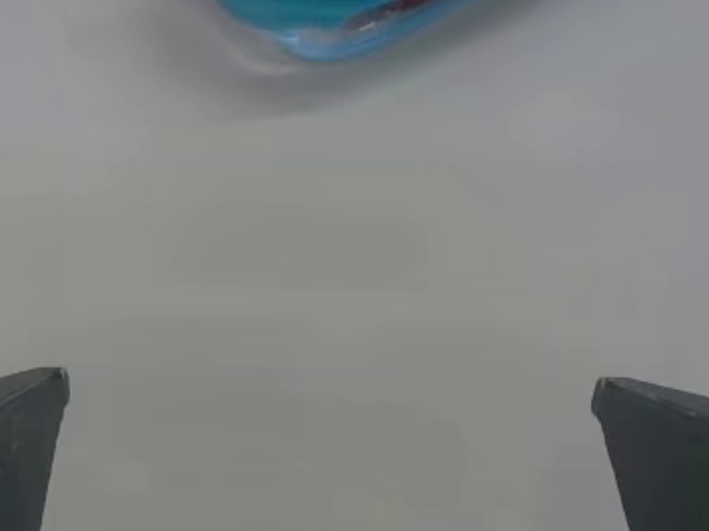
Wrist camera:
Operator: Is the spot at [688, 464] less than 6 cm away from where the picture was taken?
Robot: no
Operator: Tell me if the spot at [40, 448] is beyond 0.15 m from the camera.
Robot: no
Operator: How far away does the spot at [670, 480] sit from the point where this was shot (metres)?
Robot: 0.085 m
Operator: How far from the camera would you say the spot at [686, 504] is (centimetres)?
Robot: 8.1 cm
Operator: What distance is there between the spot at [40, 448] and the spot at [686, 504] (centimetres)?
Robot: 7.1 cm
